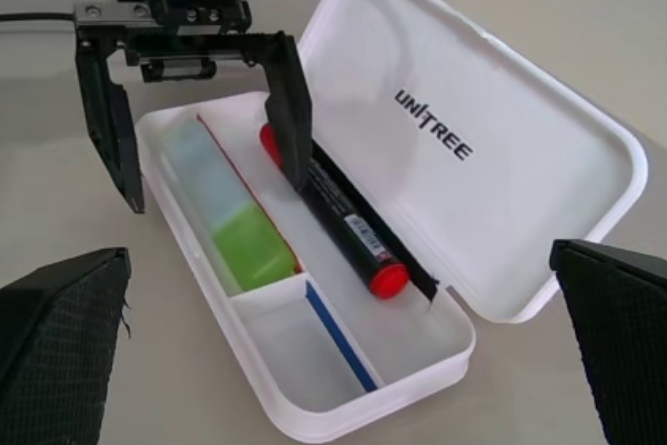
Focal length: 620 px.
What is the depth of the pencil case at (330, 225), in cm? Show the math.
Real size ≈ 15.9 cm
Endpoints: (216, 315), (536, 65)
Apparent size = sqrt((536 - 216)^2 + (315 - 65)^2) = 406 px
Distance from the camera = focal length * real size / apparent size = 620 * 15.9 / 406 = 24.3 cm
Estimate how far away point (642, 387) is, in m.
0.08
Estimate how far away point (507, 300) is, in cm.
24.2
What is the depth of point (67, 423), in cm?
7.4
